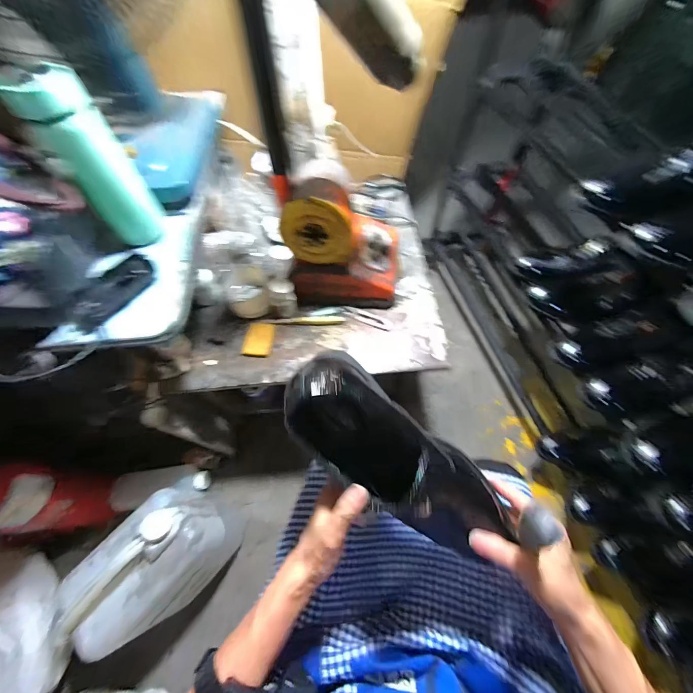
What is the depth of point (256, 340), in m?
0.595
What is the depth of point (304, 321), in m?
0.614
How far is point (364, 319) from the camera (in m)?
0.617
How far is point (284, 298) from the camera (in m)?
0.576
